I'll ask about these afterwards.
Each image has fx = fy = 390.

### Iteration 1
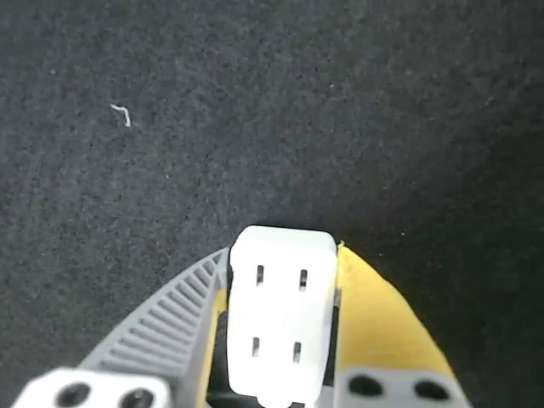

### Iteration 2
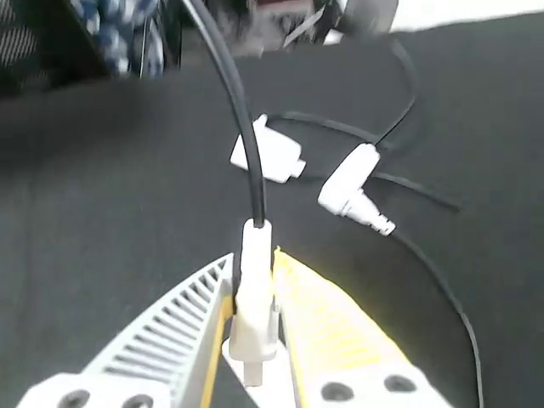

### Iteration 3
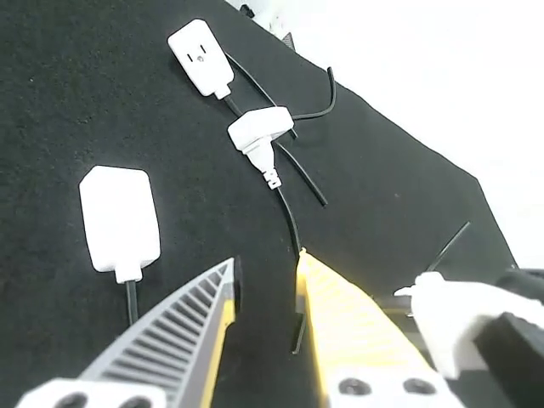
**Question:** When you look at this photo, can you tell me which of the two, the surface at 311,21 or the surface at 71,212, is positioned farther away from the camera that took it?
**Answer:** The surface at 311,21.

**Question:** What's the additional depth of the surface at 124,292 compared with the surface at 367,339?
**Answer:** 96 mm.

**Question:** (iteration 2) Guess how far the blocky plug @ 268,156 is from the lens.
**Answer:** 299 mm.

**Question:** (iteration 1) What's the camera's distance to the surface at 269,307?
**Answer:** 123 mm.

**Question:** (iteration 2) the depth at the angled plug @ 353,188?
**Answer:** 278 mm.

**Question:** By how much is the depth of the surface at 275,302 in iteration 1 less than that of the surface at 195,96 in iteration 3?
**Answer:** 166 mm.

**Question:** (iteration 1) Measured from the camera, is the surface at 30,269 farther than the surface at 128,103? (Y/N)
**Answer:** Y.

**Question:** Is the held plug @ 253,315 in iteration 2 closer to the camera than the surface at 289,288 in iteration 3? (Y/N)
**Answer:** Y.

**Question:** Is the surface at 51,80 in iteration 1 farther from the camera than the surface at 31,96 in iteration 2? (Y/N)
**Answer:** N.

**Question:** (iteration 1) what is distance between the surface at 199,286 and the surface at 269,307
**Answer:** 27 mm.

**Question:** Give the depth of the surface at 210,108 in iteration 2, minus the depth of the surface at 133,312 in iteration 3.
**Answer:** 172 mm.

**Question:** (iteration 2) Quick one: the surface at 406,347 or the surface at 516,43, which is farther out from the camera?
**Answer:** The surface at 516,43.

